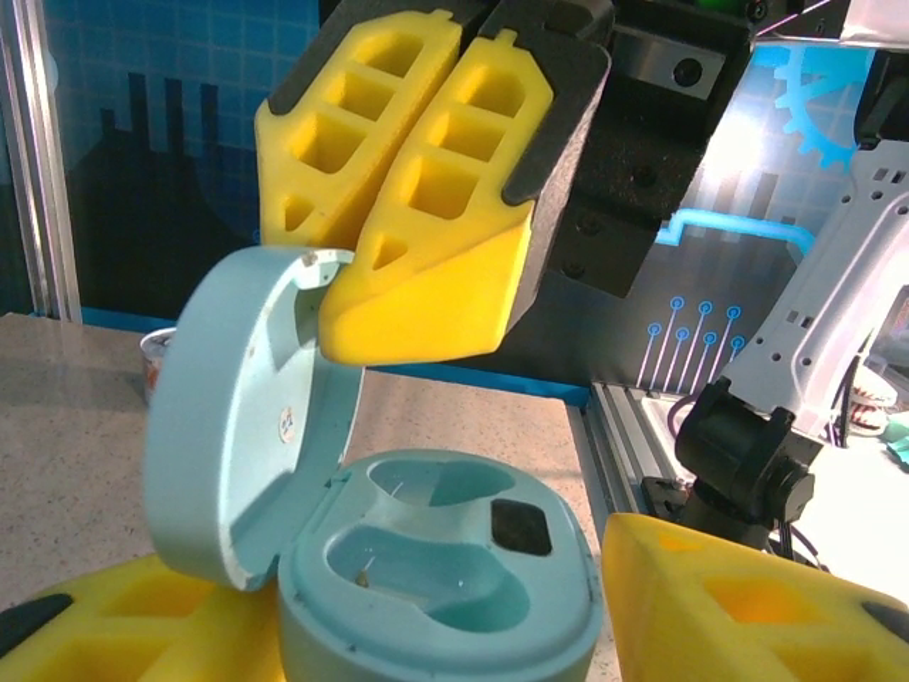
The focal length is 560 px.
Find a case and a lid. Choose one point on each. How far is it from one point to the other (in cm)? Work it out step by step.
Case: at (441, 577), depth: about 7.3 cm
Lid: at (233, 426), depth: about 5.9 cm
Difference across the image: about 3.1 cm
Depth difference = 7.3 - 5.9 = 1.4 cm
Distance = sqrt(difference across the image^2 + depth difference^2) = sqrt(3.1^2 + 1.4^2) = 3.4 cm
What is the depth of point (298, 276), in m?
0.07
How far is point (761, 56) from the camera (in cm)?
59.2
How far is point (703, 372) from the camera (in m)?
0.73
